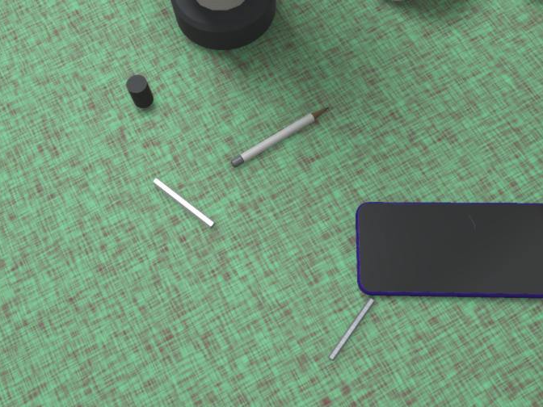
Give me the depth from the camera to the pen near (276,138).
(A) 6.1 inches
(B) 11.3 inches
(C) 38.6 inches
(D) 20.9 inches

D

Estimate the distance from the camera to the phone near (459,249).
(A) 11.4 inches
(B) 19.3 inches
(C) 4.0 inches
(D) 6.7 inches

B

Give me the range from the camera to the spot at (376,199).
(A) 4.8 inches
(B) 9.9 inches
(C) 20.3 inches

C

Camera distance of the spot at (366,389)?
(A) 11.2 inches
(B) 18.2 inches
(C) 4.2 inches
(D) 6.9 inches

B

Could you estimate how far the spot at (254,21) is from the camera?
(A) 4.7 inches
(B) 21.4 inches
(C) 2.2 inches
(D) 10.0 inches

B

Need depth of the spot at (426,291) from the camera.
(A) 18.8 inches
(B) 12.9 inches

A

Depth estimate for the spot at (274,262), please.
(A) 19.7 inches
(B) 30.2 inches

A

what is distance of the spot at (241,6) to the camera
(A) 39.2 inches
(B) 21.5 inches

B

